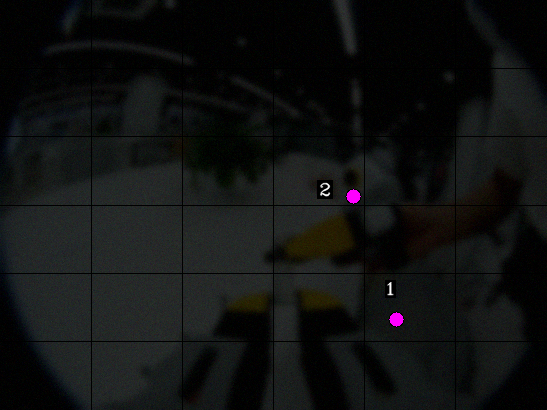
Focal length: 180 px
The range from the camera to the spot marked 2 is 0.209 m.
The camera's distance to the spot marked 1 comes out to 0.225 m.
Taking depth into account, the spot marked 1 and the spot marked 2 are 0.241 m apart.
